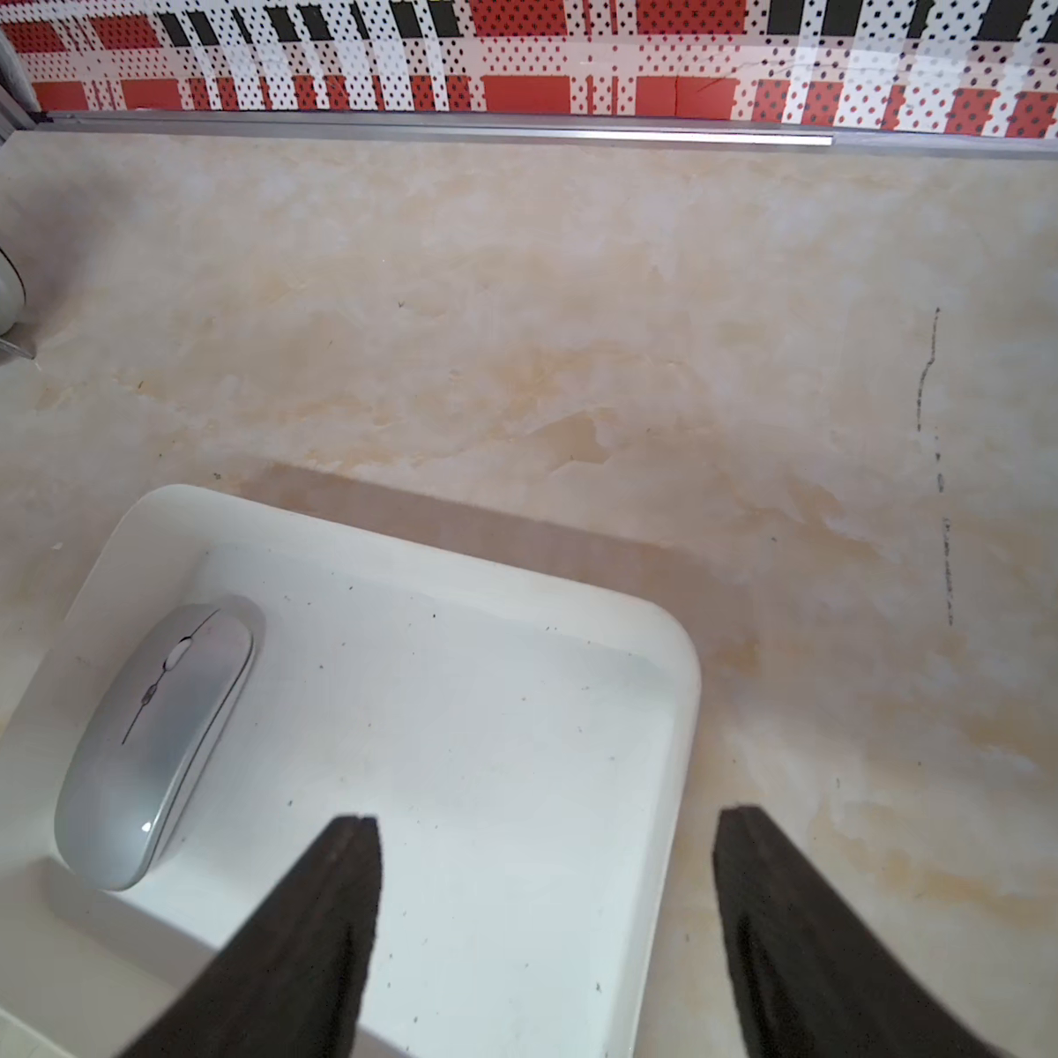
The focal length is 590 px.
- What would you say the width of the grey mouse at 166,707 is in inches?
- 2.1 in wide.
